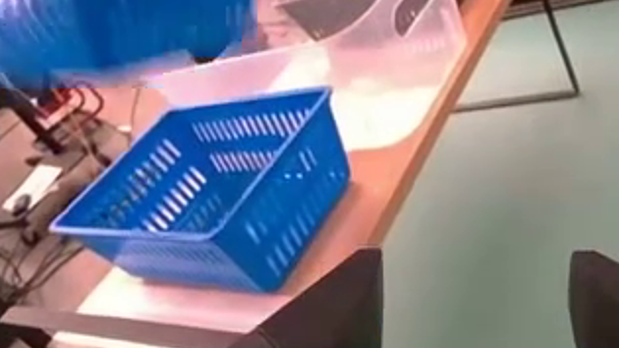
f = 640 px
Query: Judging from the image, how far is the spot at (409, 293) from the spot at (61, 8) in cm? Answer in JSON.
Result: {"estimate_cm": 34.2}
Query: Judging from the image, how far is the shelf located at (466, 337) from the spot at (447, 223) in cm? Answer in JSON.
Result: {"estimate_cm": 12.2}
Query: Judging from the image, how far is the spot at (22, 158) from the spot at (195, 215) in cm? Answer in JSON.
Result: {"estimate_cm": 370.8}
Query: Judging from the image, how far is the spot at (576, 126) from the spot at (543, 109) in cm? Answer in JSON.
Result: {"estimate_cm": 5.1}
